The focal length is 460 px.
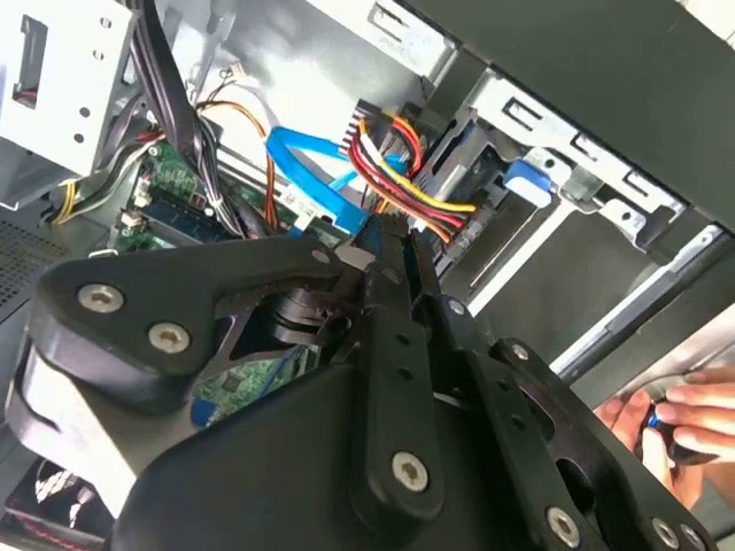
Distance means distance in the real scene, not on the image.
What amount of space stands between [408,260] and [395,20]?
6.9 cm

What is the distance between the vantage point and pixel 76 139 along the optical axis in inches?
6.07

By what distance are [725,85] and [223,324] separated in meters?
0.15

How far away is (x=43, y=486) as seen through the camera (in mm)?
318

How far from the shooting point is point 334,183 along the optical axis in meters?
0.27

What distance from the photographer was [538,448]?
0.08 meters

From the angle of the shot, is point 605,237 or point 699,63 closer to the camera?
point 699,63

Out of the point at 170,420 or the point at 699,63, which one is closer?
the point at 170,420

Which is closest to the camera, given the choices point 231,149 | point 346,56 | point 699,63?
point 699,63

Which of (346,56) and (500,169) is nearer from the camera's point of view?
(500,169)

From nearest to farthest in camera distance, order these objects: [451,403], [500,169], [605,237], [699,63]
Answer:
[451,403] < [699,63] < [500,169] < [605,237]

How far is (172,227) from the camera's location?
1.010 ft

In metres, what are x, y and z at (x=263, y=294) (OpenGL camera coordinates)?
(-0.021, -0.004, -0.097)

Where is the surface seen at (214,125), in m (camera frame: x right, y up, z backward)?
(-0.102, 0.100, -0.307)

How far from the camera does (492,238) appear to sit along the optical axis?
0.17 metres

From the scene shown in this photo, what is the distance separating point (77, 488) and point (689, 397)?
1.590 ft

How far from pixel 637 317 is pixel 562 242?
93mm

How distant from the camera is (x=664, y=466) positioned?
1.221 ft

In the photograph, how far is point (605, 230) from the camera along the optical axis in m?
0.22

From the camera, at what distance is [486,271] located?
18.3cm

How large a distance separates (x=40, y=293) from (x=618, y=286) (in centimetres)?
19.1

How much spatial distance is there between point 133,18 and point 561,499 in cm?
16.5

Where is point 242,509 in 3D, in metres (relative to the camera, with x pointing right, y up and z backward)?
(-0.015, -0.029, -0.055)
